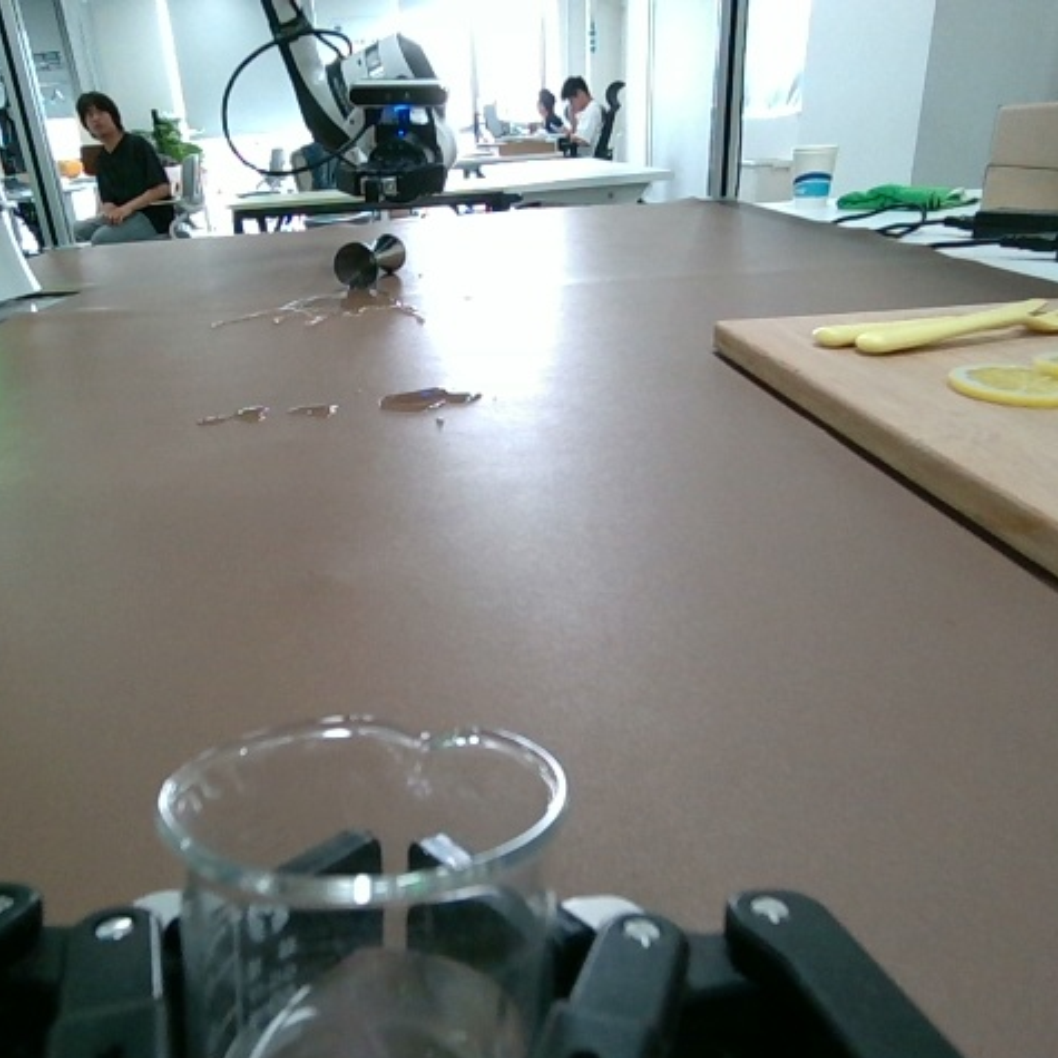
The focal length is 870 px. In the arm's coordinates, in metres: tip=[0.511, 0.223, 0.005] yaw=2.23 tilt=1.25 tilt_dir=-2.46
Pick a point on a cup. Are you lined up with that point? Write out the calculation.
Cup: at (361, 836)
Going straight down, the gripper lands at: (406, 858)
Error right in the picture ≈ -0.005 m
Error up in the picture ≈ -0.013 m, ignoring height (the point only appears above the landing spot because of the viewpoint)
Picture right, in the arm's axes = (cos(yaw), sin(yaw)) = (cos(2.23), sin(2.23)) = (-0.612, 0.790)
Picture up, in the arm's axes = (-sin(yaw), cos(yaw)) = (-0.790, -0.612)
Move = error right * picture right + error up * picture up = -0.005 * (-0.612, 0.790) + (-0.013) * (-0.790, -0.612) = (0.013, 0.004) m
Goal = tip + move = (0.511, 0.223) + (0.013, 0.004) = (0.524, 0.227) m
Distance to move = sqrt(0.013^2 + 0.004^2) = 0.014 m
Lined up (within 0.02 m)? 0.014 < 0.02, so yes
